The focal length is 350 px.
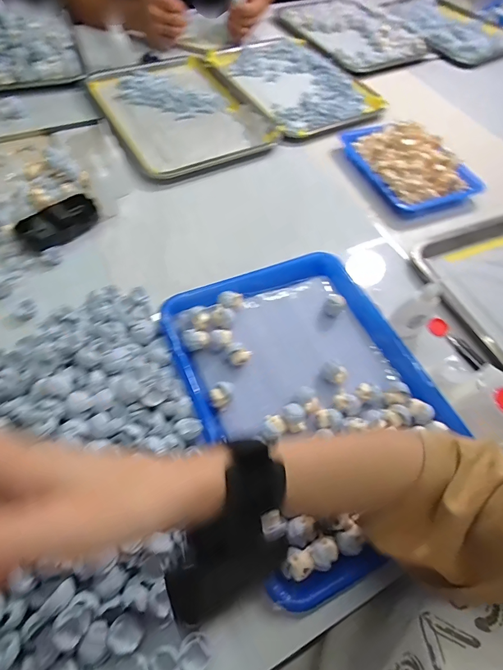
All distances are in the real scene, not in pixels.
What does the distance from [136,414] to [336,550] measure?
216mm

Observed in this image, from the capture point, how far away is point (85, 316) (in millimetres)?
420

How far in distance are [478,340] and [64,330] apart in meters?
0.493

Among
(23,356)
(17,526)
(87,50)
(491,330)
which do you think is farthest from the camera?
(87,50)

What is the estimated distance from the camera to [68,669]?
255 millimetres

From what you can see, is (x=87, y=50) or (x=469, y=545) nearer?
(x=469, y=545)

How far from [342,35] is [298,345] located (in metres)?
0.900

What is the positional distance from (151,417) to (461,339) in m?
0.385

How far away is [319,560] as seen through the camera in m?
0.296

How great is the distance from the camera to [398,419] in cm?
36.7

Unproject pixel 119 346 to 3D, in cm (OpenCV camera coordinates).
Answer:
(-14.5, 1.3, 39.0)

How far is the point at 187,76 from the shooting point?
0.717 m

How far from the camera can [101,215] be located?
1.691 ft

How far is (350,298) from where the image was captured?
1.511ft

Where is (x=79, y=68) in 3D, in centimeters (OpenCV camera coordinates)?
(-34.0, -52.8, 70.2)

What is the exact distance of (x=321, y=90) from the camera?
741 millimetres

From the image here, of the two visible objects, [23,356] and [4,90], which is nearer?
[23,356]

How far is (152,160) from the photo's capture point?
0.589 m

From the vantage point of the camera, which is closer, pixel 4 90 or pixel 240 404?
pixel 240 404

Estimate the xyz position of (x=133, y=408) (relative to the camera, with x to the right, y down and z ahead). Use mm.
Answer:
(-116, 72, 347)

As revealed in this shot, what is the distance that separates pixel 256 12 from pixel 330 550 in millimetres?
999

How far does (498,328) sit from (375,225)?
0.237 m

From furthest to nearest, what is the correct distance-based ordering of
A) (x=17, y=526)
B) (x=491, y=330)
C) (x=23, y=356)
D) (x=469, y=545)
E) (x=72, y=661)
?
(x=491, y=330), (x=23, y=356), (x=72, y=661), (x=469, y=545), (x=17, y=526)
